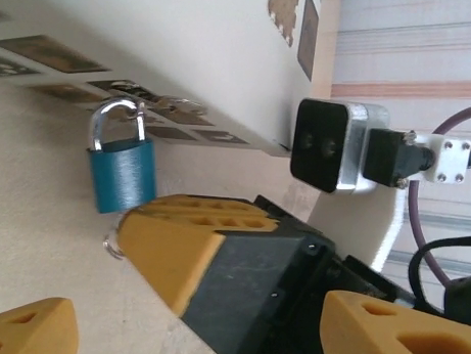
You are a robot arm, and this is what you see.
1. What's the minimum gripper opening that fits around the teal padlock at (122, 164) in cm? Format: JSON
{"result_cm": 2.5}
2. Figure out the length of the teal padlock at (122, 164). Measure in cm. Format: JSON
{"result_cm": 4.0}
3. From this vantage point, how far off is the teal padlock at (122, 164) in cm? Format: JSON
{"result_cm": 14.4}
